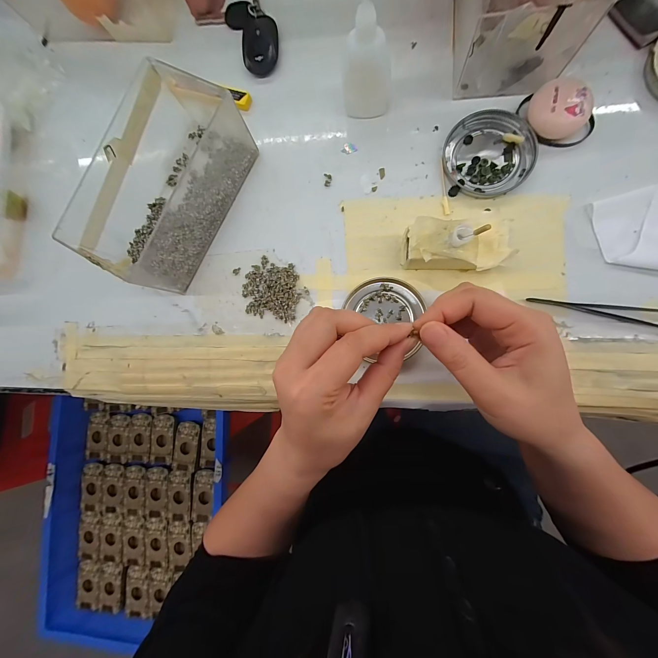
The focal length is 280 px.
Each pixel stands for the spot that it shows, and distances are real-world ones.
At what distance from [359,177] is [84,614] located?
956 millimetres

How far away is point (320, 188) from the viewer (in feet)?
0.934

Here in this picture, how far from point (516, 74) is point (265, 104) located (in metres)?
0.243

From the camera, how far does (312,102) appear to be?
0.294 m

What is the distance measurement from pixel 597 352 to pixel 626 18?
0.299 metres

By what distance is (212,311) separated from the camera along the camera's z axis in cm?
29.5

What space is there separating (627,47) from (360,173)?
0.838 feet

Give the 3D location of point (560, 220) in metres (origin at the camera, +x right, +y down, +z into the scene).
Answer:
(0.209, -0.098, 0.252)

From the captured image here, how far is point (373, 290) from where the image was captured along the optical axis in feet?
0.884

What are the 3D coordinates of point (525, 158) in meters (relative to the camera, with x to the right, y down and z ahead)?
(0.182, -0.158, 0.258)

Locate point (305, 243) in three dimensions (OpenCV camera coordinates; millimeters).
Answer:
(-24, -87, 285)

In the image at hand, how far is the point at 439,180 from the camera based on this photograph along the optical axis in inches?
10.54

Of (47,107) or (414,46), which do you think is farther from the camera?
(47,107)

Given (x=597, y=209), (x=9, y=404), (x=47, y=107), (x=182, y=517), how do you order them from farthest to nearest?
(x=9, y=404), (x=182, y=517), (x=47, y=107), (x=597, y=209)

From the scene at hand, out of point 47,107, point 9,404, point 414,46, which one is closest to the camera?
point 414,46

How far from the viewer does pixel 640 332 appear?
0.235 metres

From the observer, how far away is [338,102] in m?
0.287

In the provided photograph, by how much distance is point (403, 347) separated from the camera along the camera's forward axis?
179 mm

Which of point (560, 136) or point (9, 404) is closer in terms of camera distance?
point (560, 136)

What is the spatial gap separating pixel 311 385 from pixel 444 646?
0.142m

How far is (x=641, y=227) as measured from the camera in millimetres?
240

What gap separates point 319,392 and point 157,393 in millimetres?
225

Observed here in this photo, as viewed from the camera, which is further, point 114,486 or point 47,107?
point 114,486
